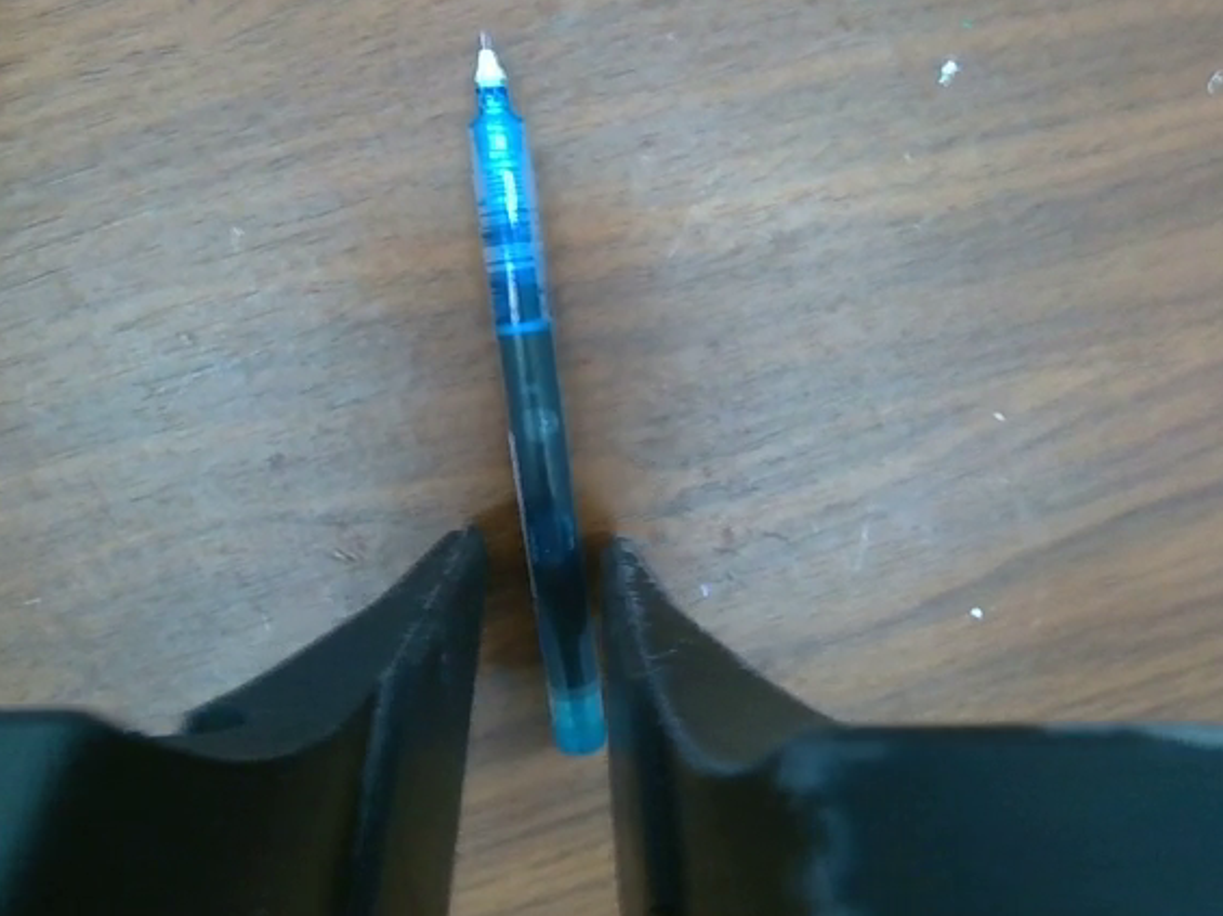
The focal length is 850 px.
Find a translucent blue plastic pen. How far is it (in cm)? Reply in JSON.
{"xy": [503, 180], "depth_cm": 13.4}
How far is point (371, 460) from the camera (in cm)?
14.9
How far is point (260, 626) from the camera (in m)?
0.153
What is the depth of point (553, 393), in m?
0.142
